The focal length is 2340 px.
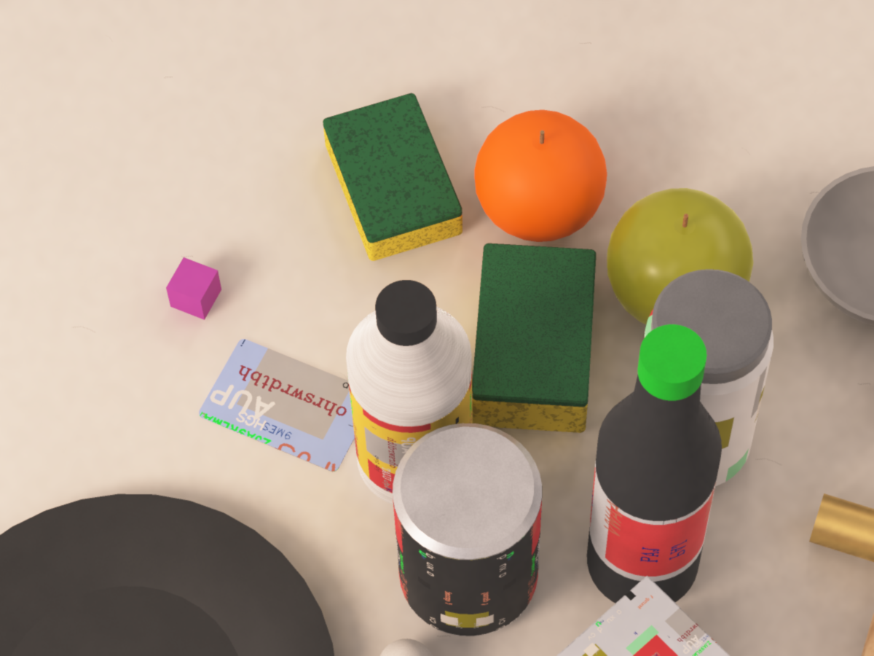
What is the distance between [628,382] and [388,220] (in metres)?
0.164

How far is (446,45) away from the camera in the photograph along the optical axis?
141.5 cm

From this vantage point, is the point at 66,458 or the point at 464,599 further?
the point at 66,458

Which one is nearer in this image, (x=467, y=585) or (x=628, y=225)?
(x=467, y=585)

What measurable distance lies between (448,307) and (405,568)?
0.623 feet

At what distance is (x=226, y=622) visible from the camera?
1.231 meters

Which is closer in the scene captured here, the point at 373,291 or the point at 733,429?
the point at 733,429

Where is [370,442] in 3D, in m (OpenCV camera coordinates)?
(-0.035, 0.059, 1.214)

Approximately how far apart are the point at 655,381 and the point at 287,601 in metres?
0.280

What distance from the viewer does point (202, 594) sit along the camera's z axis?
123.8 cm

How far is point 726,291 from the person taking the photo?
117.1 centimetres

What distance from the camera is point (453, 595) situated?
3.867 feet

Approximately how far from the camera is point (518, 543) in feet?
3.754

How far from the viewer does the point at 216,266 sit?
1343 millimetres

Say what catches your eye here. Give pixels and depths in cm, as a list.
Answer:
- sponge (534, 337): 127.3 cm
- card (283, 404): 129.8 cm

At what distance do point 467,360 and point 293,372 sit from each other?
0.163 meters

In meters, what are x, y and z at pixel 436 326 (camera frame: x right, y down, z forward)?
(0.000, -0.001, 1.154)

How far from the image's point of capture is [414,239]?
1.335 metres
